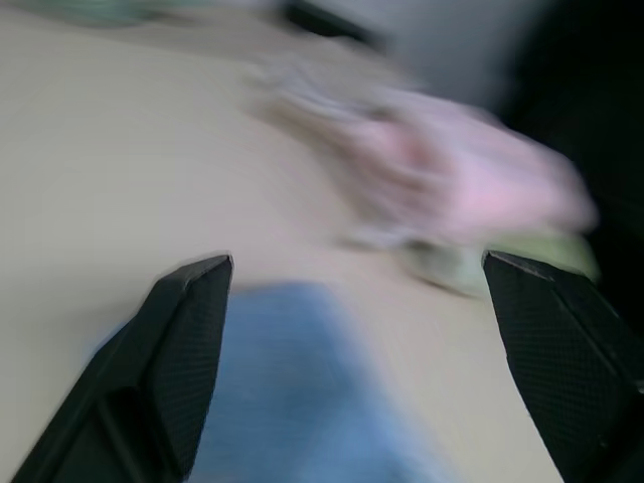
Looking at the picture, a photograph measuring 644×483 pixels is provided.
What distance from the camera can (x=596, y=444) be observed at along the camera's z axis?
2.44 inches

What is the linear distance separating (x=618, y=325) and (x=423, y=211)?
0.214 meters

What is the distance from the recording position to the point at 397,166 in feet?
0.938

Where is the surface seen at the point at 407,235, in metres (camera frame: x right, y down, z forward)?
(0.069, -0.004, 0.305)

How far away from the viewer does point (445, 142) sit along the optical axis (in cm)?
26.9

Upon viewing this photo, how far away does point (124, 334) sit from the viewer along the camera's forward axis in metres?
0.063

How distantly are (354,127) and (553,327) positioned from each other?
268 mm

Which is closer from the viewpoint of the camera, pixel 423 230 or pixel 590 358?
pixel 590 358

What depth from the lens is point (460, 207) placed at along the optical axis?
0.909 feet

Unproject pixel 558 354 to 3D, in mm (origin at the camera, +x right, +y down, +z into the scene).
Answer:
(43, 20, 71)

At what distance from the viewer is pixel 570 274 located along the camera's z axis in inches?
3.00

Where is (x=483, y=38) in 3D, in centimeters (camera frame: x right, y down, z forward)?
(37.1, -45.0, 87.6)

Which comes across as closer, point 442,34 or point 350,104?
point 350,104

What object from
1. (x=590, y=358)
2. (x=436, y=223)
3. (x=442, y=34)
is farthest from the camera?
(x=442, y=34)

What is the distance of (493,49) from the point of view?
0.889m

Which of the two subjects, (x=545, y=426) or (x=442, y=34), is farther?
(x=442, y=34)

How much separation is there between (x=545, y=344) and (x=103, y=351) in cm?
7.8

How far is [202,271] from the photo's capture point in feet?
0.274

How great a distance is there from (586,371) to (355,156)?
10.49 inches

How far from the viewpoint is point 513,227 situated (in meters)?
0.299

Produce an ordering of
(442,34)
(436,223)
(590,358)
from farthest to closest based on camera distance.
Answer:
1. (442,34)
2. (436,223)
3. (590,358)

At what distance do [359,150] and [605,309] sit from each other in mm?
256
